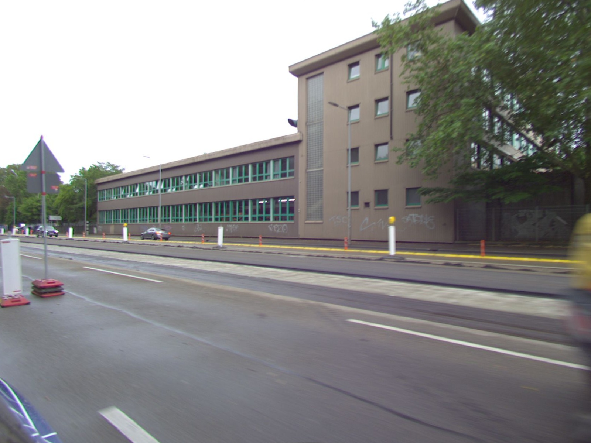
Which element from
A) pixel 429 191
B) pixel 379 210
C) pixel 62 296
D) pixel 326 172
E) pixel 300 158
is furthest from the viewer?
pixel 300 158

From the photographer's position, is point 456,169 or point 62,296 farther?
point 456,169

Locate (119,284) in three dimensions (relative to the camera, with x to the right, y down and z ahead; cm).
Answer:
(-466, 162, 998)

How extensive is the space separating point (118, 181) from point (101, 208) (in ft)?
29.6

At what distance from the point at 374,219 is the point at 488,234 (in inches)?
334

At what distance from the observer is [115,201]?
224 feet

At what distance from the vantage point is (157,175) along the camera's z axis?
186 feet

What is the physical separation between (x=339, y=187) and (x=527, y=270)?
23.2m

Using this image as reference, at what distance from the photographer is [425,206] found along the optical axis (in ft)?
88.3

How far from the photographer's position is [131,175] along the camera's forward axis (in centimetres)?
6230

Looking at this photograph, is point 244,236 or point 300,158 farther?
point 244,236

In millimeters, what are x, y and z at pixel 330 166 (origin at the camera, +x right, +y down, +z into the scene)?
(3223, -4881, 33275)

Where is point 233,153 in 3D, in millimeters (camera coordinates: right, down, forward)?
(-7157, -7652, 42950)

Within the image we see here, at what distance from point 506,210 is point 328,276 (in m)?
21.2

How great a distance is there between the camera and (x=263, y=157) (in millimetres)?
39769

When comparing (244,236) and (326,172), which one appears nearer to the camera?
(326,172)

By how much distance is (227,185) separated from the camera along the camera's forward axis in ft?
156

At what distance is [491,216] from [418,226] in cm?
510

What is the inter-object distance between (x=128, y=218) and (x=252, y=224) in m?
44.1

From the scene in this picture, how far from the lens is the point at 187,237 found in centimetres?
5046

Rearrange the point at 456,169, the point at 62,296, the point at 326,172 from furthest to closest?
the point at 326,172 > the point at 456,169 > the point at 62,296

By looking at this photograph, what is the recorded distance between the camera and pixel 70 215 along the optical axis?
79018 millimetres

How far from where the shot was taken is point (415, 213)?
2747 cm
